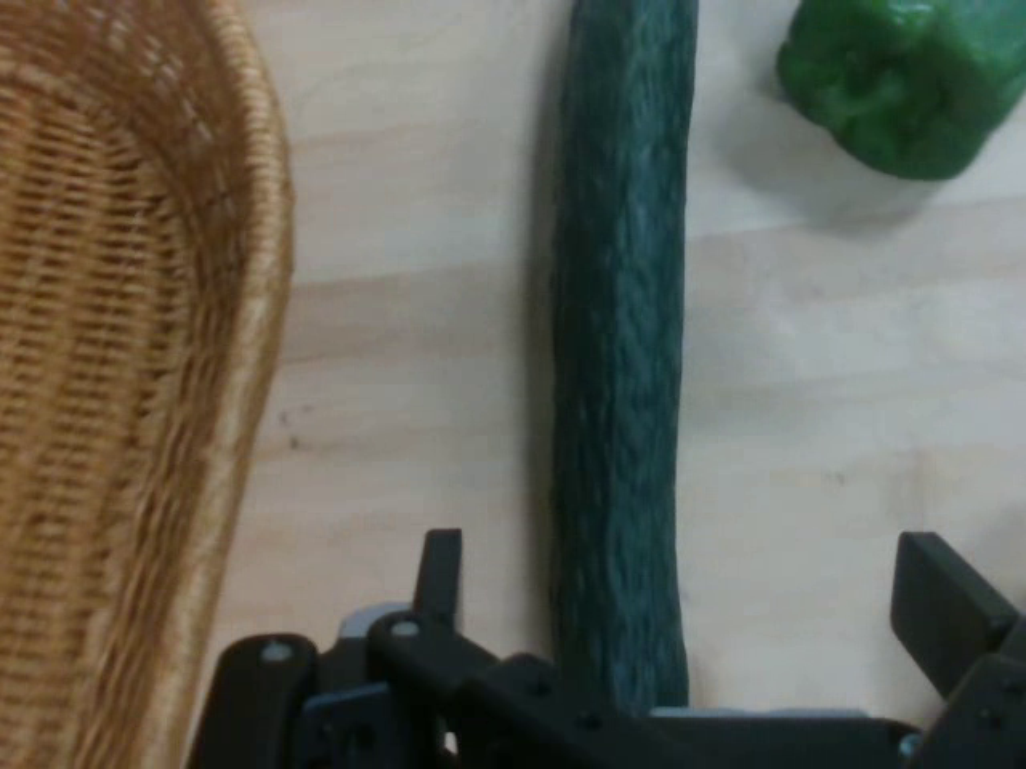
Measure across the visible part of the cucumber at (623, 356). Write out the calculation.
Physical size ≈ 3.4 cm
Edges: (556, 355), (681, 357)
Size in the image = sqrt((681 - 556)^2 + (357 - 355)^2) = 125 px
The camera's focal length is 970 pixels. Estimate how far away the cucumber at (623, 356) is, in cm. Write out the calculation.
Distance = focal length * physical size / size in the image = 970 * 3.4 / 125 = 26.4 cm
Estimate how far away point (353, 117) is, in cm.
30.8
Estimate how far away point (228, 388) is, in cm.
21.1
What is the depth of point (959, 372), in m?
0.287
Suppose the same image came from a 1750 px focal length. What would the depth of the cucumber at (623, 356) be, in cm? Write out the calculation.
Distance = focal length * physical size / size in the image = 1750 * 3.4 / 125 = 47.6 cm
